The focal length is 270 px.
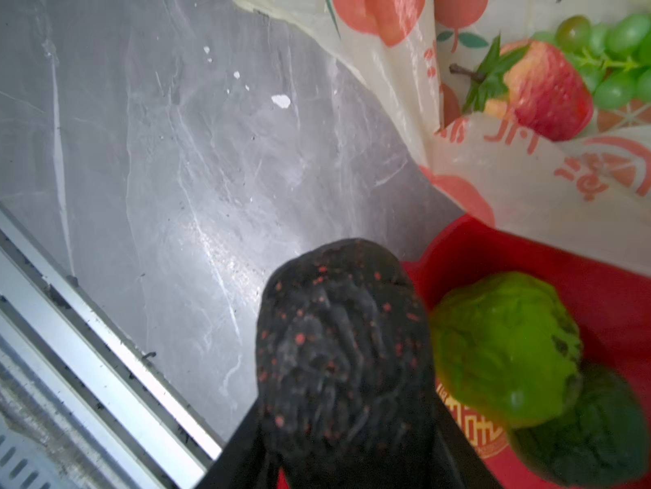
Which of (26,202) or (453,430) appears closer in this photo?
(453,430)

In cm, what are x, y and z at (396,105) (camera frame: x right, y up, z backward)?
(3.4, 6.2, -12.7)

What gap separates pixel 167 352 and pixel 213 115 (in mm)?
163

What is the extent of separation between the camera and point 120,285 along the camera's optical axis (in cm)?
21.1

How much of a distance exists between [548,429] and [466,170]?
0.132m

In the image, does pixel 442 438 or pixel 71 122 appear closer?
pixel 442 438

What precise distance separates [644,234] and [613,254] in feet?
0.048

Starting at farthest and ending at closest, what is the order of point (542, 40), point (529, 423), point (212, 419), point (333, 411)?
point (212, 419), point (542, 40), point (529, 423), point (333, 411)

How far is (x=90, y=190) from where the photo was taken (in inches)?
8.30

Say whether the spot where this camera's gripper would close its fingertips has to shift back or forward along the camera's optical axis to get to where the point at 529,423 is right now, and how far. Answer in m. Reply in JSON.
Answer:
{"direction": "forward", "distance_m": 0.025}

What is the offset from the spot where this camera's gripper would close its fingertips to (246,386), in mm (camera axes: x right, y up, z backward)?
(-61, -47, -108)

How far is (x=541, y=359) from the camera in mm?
113

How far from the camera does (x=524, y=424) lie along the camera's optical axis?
0.121m

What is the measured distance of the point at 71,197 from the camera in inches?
8.36

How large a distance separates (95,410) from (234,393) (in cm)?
10.5

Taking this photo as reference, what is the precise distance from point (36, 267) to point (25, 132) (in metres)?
0.092

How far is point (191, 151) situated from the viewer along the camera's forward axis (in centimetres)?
20.2

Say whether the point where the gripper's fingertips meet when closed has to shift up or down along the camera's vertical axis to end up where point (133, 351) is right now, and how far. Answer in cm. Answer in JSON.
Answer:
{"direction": "down", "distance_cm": 2.4}

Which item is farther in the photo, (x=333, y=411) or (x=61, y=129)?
(x=61, y=129)

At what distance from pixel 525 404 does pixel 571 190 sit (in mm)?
96

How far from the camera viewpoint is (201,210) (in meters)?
0.203

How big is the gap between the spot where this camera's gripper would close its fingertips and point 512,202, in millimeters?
111

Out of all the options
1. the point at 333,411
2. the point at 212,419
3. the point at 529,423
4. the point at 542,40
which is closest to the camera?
the point at 333,411

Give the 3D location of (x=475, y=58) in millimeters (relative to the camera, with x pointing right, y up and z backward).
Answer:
(102, 119, -177)

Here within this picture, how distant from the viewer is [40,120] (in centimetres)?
21.3

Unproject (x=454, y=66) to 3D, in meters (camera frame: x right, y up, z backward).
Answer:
(0.086, 0.112, -0.175)

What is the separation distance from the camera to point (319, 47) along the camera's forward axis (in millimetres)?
189
